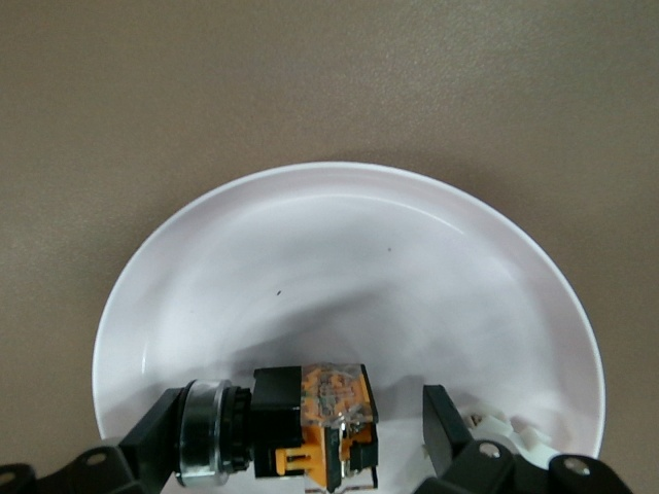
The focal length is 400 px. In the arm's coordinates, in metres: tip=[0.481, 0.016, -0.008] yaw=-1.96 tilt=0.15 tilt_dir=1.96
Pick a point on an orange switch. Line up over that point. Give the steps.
Orange switch: at (309, 422)
Spot straight below the gripper: (305, 393)
Offset right in the image ≈ 0.008 m
Offset up in the image ≈ 0.013 m (measured in the arm's xy plane; from this camera angle, the point appears below the landing spot)
Image right, in the arm's axes = (cos(yaw), sin(yaw)) = (cos(-1.96), sin(-1.96)) = (-0.379, -0.925)
Image up, in the arm's axes = (-sin(yaw), cos(yaw)) = (0.925, -0.379)
Move = offset right × image right + offset up × image up = 0.008 × (-0.379, -0.925) + 0.013 × (0.925, -0.379) = (0.009, -0.012) m
Goal = tip + move = (0.481, 0.016) + (0.009, -0.012) = (0.490, 0.004) m
Length of the move = √(0.009² + (-0.012)²) = 0.015 m
Lined up before moving (within 0.02 m)? 0.015 < 0.02, so yes
